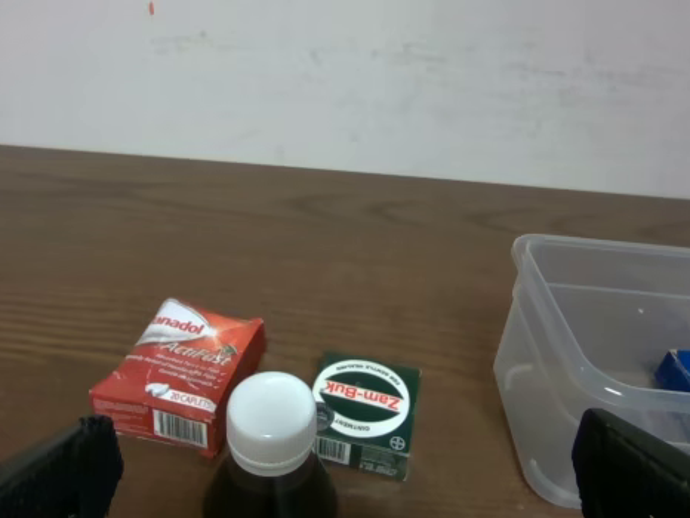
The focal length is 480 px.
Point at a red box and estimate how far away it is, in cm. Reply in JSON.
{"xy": [162, 397], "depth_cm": 25.3}
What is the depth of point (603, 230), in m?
0.534
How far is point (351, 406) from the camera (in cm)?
27.0
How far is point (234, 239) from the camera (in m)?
0.458
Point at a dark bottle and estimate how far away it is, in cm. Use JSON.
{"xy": [270, 495], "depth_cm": 16.5}
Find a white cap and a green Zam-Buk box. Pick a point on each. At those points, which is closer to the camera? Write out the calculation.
White cap: pixel (270, 409), depth ≈ 15.9 cm
Green Zam-Buk box: pixel (363, 389), depth ≈ 27.9 cm
Compare the depths: 15.9 < 27.9
Answer: white cap
